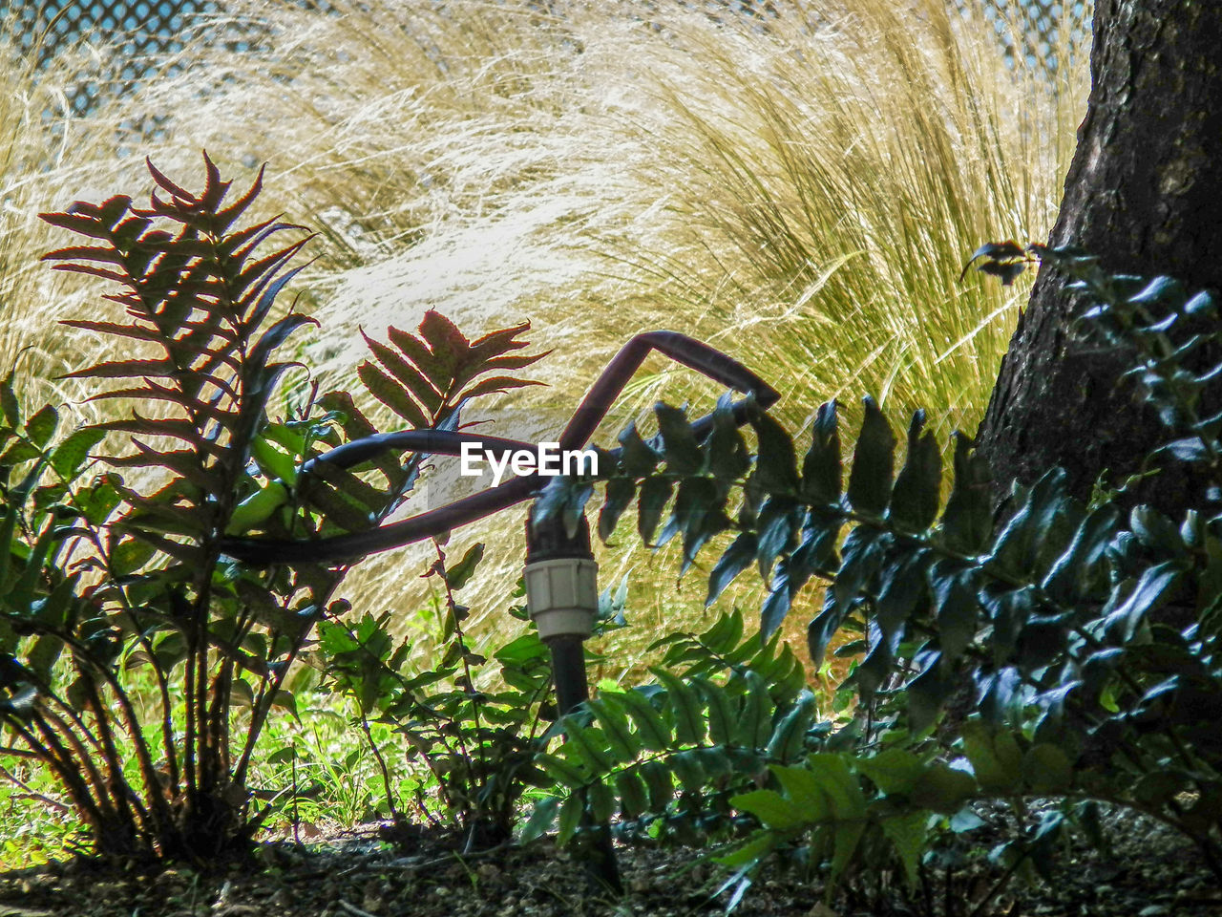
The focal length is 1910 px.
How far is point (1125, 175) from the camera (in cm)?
150.5
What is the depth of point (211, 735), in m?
1.362
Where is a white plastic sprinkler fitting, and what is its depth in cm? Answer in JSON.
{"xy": [562, 596], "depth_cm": 112.7}
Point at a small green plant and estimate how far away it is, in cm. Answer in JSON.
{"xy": [451, 711], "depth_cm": 143.7}
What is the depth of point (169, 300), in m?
1.311
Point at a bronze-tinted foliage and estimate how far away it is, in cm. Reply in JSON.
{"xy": [187, 334], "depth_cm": 132.4}
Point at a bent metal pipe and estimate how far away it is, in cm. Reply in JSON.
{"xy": [495, 444], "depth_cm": 116.0}
